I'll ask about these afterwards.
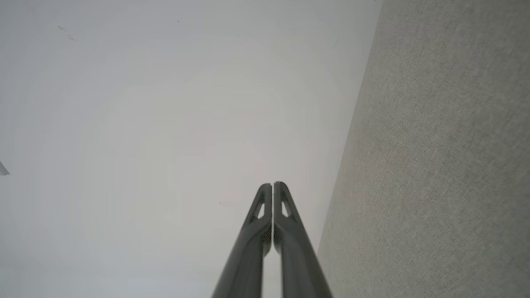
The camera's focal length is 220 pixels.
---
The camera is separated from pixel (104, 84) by 50 cm.
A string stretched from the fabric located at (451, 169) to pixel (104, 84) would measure 63 cm.
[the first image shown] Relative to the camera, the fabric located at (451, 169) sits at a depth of 16 cm.
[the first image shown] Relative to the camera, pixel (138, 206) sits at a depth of 67 cm.
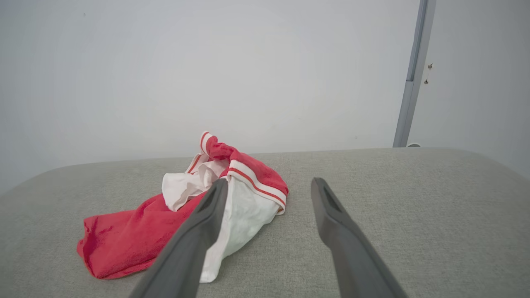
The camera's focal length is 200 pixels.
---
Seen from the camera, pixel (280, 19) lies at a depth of 45 cm.
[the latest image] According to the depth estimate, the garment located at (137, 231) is 22 cm from the camera.
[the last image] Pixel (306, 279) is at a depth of 19 cm.
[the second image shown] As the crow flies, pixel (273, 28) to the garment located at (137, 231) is 46 cm.
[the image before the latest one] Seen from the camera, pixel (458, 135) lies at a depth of 16 cm.
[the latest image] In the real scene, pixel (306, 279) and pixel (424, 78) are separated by 57 cm, point to point.
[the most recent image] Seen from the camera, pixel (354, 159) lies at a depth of 37 cm.
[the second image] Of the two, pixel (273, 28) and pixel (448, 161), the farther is pixel (273, 28).
